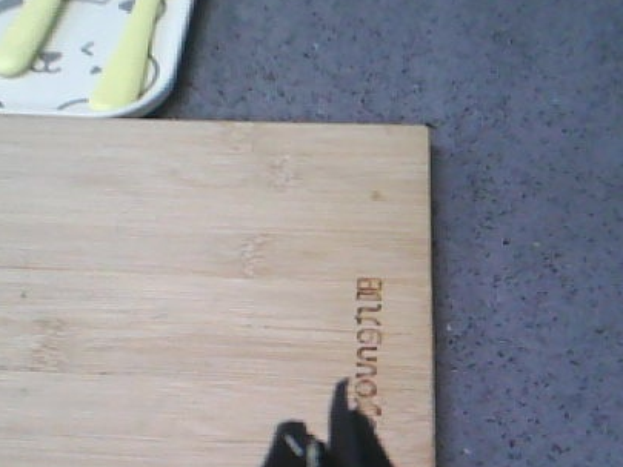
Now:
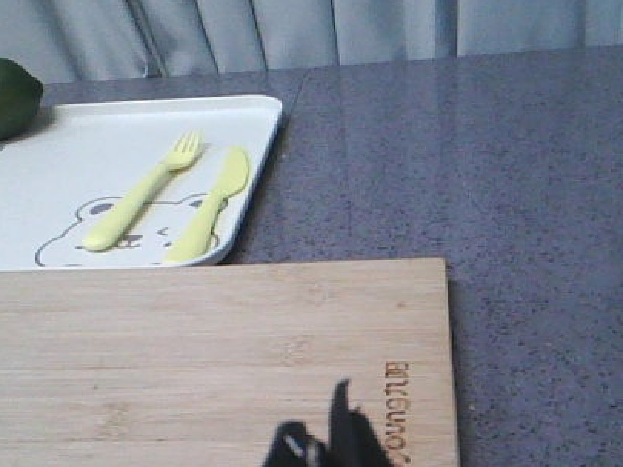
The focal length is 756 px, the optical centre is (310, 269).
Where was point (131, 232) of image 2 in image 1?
[48, 48]
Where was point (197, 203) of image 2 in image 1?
[128, 5]
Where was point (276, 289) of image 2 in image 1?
[230, 161]
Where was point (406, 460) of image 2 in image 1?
[378, 411]
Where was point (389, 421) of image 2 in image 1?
[360, 360]
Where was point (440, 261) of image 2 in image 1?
[423, 132]
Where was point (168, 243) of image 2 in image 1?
[96, 68]
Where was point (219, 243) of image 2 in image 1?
[158, 76]
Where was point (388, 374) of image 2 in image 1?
[360, 294]
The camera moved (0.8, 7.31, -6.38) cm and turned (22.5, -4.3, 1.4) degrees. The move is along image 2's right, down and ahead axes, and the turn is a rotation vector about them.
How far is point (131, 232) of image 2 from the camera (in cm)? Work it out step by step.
Match in image 1: (48, 48)
Lens distortion: small
Without the rotation = (48, 48) rotated by (-22.5, 4.3, -1.4) degrees = (117, 358)
Disparity in y = 358 - 232 = 126 px
Pixels from centre = 358 - 269 = 89 px
Depth = (focal length × move down - pixels from centre × move ahead) / disparity = (756 × 7.31 - 89 × (-6.38)) / 126 = (5526.36 - (-567.82)) / 126 = 6094.18 / 126 = 48.4 cm
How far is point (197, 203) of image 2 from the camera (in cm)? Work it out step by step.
Match in image 1: (128, 5)
Lens distortion: small
Without the rotation = (128, 5) rotated by (-22.5, 4.3, -1.4) degrees = (193, 317)
Disparity in y = 317 - 203 = 114 px
Pixels from centre = 317 - 269 = 48 px
Depth = (focal length × move down - pixels from centre × move ahead) / disparity = (756 × 7.31 - 48 × (-6.38)) / 114 = (5526.36 - (-306.24)) / 114 = 5832.6 / 114 = 51.2 cm
